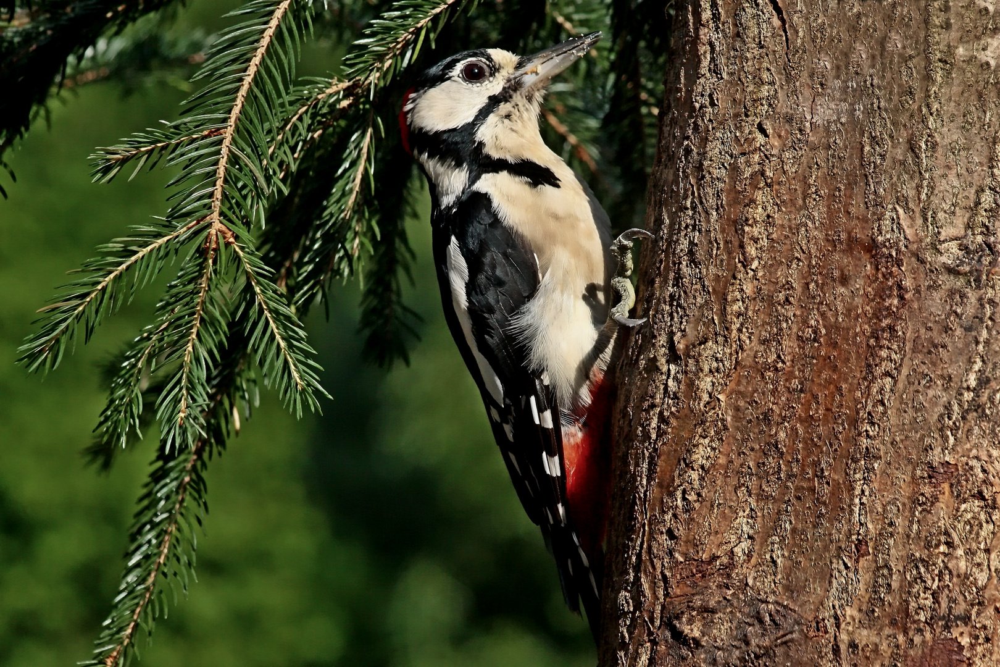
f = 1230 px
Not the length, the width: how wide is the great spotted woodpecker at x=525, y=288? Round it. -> 6 centimeters
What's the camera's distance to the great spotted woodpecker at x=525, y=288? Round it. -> 41 centimeters
